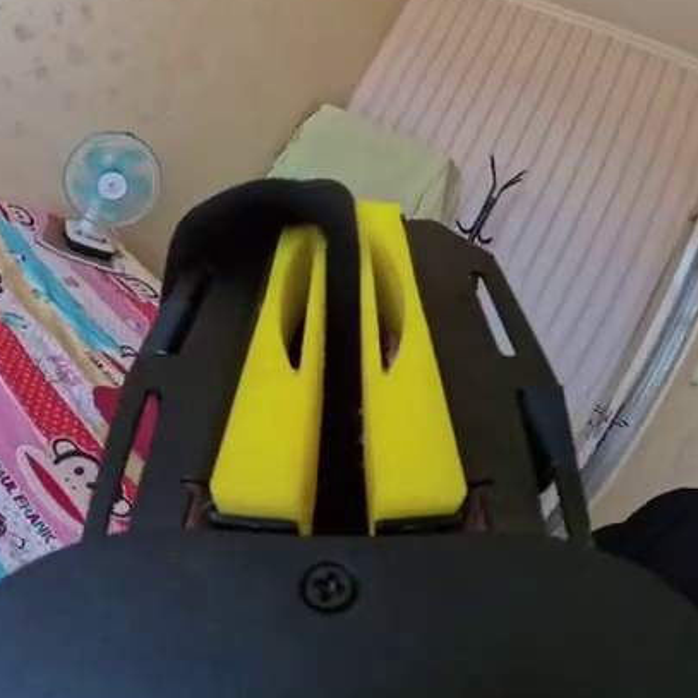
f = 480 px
What's the depth to the surface at x=126, y=59?
159cm.
In this picture, how far from the camera is the surface at x=43, y=19?
123cm.
distance camera the surface at x=2, y=335
106cm.
i need the depth for the surface at x=38, y=114
148cm.
what depth is the surface at x=577, y=398 at
255cm.
what is distance of the surface at x=139, y=153 to the camera
165cm.
How far is the surface at x=38, y=114 to the surface at x=126, y=59?
42cm.
